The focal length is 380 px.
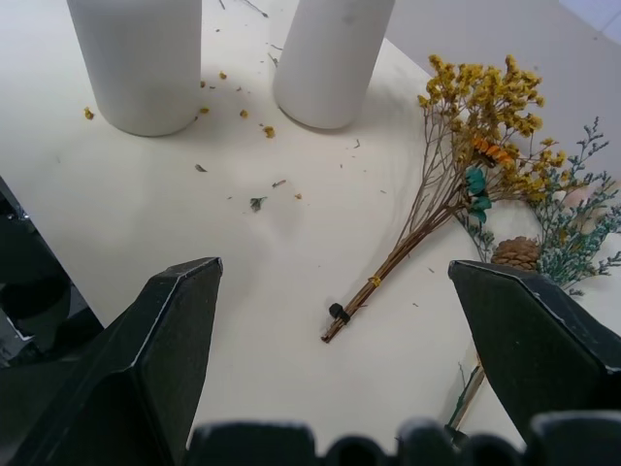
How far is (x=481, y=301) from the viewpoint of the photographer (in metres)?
0.089

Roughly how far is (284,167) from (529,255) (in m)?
0.204

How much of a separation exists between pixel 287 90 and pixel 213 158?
0.085 metres

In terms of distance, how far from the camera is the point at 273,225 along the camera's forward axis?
287 mm

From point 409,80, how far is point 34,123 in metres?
0.362

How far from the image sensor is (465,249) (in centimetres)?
32.7

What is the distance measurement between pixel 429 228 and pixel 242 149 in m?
0.167

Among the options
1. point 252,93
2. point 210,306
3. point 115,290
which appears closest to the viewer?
point 210,306

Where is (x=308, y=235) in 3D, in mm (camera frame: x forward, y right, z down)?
(291, 2, 2)

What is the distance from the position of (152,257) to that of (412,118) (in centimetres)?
29.0

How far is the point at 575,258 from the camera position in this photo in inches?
12.06

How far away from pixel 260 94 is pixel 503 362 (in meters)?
0.324

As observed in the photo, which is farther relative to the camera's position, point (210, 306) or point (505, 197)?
point (505, 197)

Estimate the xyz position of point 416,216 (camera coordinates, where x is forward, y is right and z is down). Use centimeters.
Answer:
(33.1, 9.6, -1.3)

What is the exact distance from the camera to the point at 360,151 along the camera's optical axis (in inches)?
13.92

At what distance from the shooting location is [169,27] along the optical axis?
0.229 m

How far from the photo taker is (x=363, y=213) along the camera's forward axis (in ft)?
1.042

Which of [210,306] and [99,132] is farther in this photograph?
[99,132]

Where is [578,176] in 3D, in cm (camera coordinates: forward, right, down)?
(42.1, 30.2, -6.2)

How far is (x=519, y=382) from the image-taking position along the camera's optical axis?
76mm

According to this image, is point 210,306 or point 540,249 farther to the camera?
point 540,249

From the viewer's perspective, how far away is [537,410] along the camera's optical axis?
2.79 inches

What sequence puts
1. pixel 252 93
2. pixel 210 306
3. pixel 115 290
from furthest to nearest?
pixel 252 93
pixel 115 290
pixel 210 306
